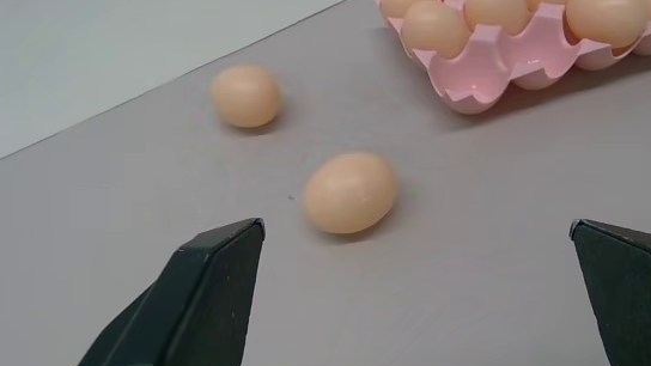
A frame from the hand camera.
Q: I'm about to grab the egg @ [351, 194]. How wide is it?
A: around 4.5 cm
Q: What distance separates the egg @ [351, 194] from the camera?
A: around 22.0 cm
